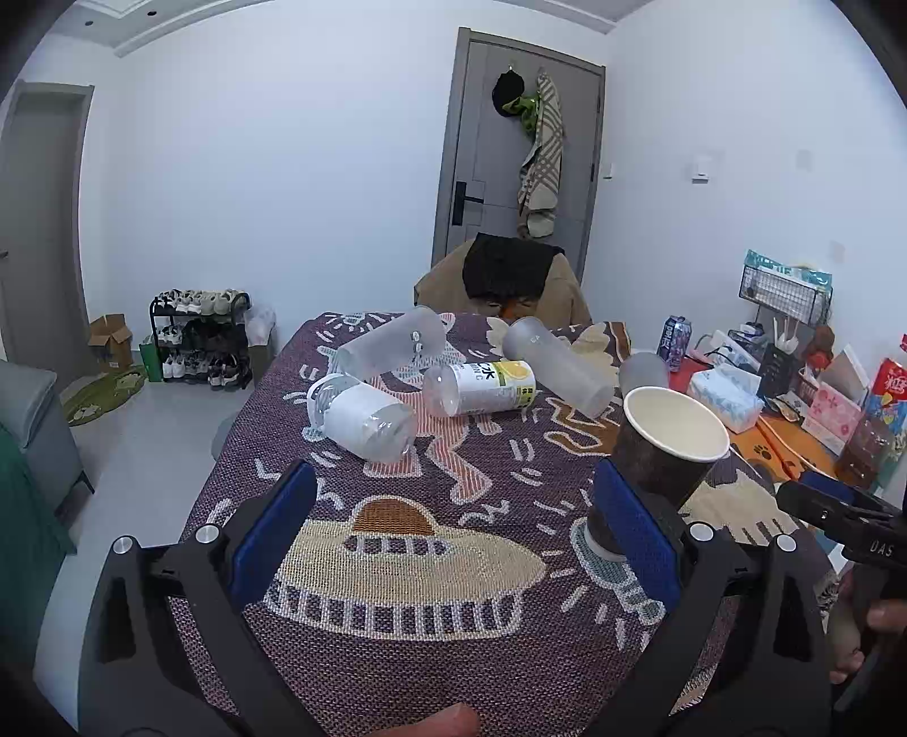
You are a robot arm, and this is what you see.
Is the strip of image to the left of the dark paper cup seen at (x=678, y=436) wider than the strip to its right?
[a] no [b] yes
b
Say the dark paper cup seen at (x=678, y=436) is blown leftward. Does it drift toward the edge or the middle of the image?
[a] the edge [b] the middle
b
By the rule that equal-sized things look smaller with distance, which of two equal-sized objects at these positions would seem largest, the dark paper cup seen at (x=678, y=436) or the frosted cup seen at (x=565, y=372)?
[a] the dark paper cup [b] the frosted cup
a
